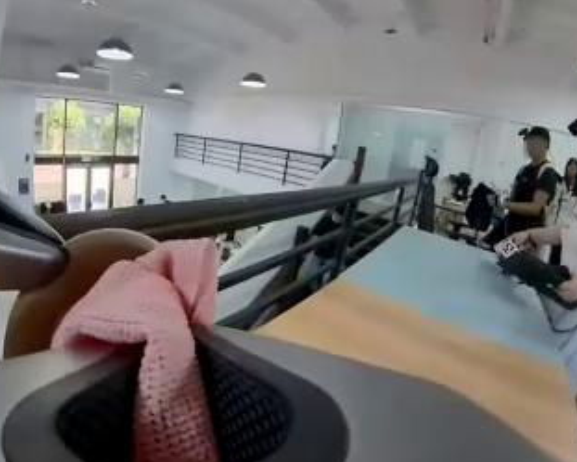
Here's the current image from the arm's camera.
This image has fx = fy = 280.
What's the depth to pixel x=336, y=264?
around 160.5 centimetres
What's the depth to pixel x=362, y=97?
around 554.5 centimetres
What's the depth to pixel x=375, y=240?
around 219.2 centimetres
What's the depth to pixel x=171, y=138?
around 737.0 centimetres
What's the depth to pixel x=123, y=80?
around 529.4 centimetres
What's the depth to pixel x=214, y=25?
around 474.8 centimetres
